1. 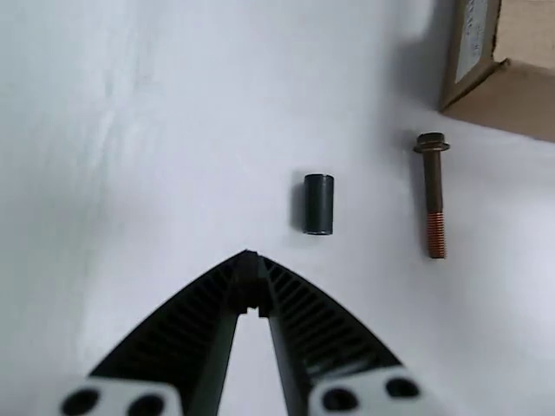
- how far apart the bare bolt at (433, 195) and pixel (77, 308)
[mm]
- 220 millimetres
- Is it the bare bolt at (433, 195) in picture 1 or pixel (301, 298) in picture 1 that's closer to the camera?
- pixel (301, 298) in picture 1
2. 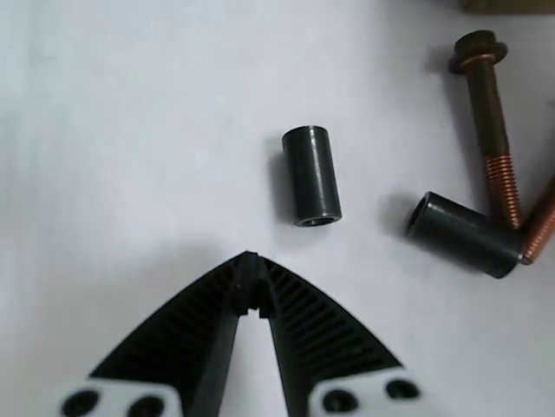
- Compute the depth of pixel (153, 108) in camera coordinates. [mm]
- 177 millimetres
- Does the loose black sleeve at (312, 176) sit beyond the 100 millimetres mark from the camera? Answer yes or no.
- yes
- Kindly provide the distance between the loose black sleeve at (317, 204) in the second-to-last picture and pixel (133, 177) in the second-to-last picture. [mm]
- 114 millimetres
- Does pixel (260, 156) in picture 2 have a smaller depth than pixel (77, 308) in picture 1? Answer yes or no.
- yes
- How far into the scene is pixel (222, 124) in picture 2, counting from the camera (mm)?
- 173 millimetres
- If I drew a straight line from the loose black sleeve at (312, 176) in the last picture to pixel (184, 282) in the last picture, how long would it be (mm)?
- 65 millimetres
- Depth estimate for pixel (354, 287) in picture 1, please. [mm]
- 235 millimetres
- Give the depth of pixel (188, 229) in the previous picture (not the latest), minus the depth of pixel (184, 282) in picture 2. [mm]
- 81 millimetres
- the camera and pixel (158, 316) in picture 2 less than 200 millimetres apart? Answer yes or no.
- yes
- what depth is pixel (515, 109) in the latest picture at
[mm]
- 165 millimetres
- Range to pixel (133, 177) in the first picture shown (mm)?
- 241 millimetres
